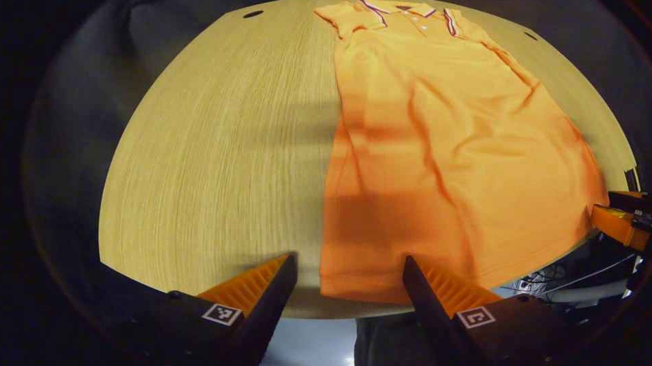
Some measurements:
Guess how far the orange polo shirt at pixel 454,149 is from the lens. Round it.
0.16 m
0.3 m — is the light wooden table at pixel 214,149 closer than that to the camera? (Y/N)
Y
